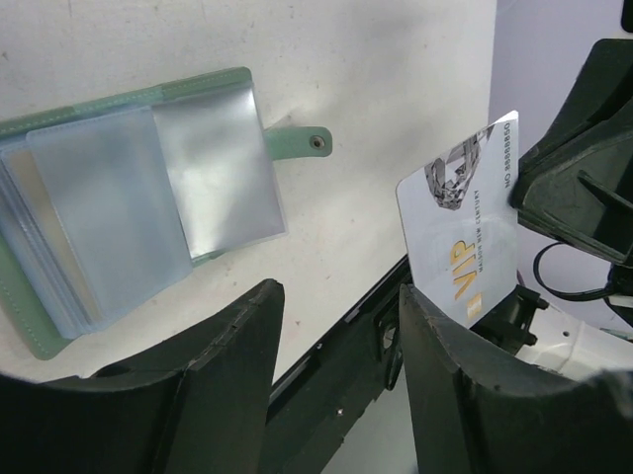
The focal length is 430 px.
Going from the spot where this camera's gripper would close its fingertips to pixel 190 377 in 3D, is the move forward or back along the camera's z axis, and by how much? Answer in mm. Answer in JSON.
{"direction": "back", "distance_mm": 78}

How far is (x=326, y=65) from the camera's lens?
32.5 centimetres

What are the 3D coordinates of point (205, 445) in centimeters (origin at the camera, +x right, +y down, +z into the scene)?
(-2.0, 3.7, 7.7)

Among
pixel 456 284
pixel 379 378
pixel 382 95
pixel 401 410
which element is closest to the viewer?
pixel 456 284

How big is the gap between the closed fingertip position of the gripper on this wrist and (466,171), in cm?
5.9

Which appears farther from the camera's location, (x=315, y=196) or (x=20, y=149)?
(x=315, y=196)

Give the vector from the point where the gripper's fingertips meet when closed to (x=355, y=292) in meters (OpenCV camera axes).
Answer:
(0.033, 0.039, 0.290)

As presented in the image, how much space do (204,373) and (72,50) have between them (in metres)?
0.18

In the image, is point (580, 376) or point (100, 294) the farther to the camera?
point (580, 376)

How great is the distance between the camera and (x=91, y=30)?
0.649 feet

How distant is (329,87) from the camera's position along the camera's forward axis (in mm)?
334

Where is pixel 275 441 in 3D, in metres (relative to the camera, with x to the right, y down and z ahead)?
(-0.036, 0.182, 0.380)

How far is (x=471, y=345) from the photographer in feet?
0.28

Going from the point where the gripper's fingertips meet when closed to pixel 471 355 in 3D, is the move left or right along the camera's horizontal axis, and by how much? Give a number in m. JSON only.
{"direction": "right", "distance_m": 0.022}

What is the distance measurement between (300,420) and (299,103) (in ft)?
0.94

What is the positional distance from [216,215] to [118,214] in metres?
0.06

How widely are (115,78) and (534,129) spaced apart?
61.1cm

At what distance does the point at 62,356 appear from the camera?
22.1 cm

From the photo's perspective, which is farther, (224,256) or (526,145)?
(526,145)

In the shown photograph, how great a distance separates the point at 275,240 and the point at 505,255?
7.64 inches

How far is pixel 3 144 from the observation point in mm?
183

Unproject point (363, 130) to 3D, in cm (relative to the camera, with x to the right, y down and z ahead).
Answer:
(4.3, -9.5, 38.3)

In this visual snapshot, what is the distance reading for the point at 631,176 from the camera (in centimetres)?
18.1

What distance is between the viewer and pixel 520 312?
45.6cm

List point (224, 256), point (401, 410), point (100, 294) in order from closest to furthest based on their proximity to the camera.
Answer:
point (100, 294) → point (224, 256) → point (401, 410)

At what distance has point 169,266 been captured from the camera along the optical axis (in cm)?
25.2
